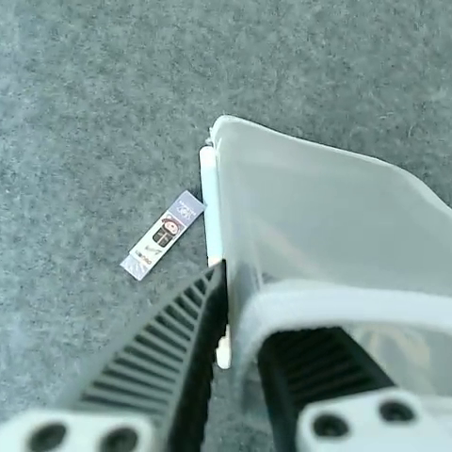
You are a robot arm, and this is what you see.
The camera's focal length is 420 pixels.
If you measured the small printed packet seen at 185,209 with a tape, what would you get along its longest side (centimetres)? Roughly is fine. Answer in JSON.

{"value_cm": 6}

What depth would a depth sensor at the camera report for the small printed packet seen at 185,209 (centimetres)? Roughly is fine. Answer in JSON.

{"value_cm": 26}

